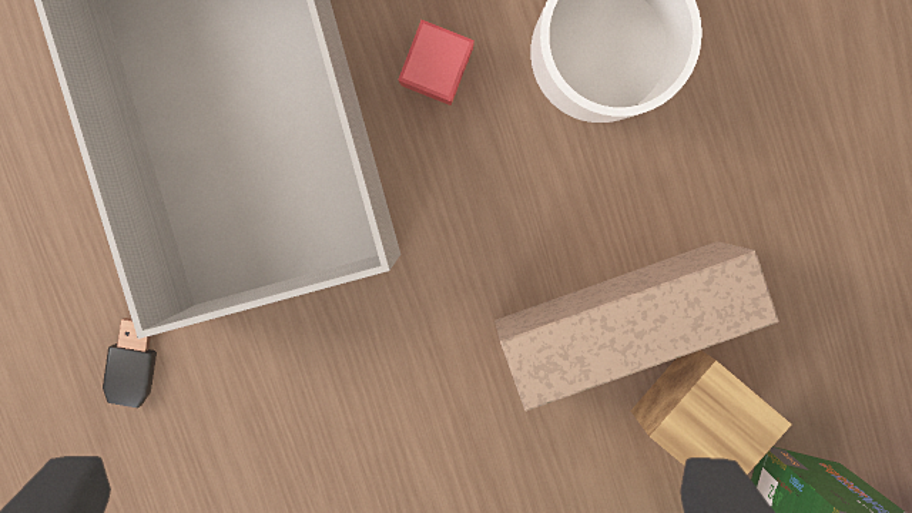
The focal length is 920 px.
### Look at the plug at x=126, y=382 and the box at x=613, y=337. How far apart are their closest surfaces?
14.4 centimeters

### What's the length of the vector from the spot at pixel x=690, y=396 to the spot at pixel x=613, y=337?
4.3 centimeters

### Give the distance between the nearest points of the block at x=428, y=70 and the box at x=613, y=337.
9.1 centimeters

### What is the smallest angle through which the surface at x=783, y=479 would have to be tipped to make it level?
90°

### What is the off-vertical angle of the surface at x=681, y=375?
0°

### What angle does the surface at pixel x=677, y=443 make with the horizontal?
0°

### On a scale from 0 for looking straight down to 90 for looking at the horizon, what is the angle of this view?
5°

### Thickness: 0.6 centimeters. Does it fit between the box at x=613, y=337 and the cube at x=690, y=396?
yes

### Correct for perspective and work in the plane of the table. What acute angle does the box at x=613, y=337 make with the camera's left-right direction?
20°

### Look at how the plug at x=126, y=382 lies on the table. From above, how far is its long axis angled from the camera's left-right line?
80°

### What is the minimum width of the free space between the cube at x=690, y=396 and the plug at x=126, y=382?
20.3 centimeters

